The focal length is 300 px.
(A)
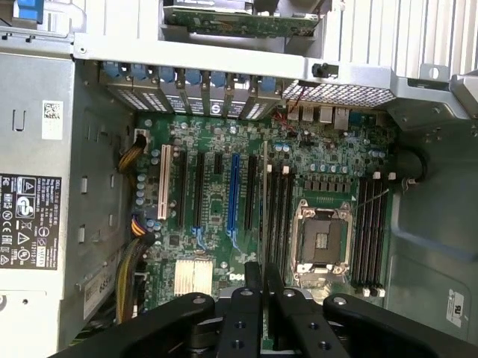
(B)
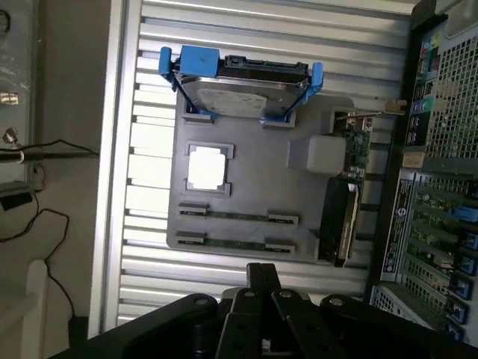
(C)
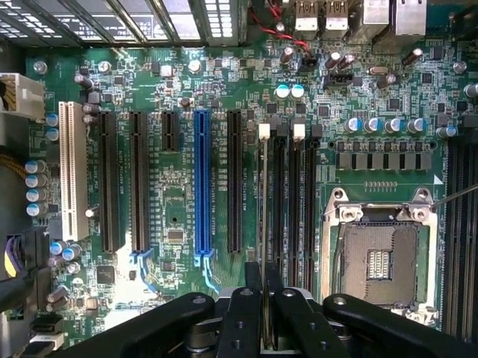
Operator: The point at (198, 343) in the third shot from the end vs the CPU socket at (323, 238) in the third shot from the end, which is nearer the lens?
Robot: point at (198, 343) in the third shot from the end
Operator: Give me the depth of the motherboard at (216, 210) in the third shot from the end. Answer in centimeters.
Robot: 35.8
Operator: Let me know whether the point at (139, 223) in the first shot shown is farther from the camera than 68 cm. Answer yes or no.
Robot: no
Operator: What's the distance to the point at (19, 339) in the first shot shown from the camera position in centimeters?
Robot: 20.1
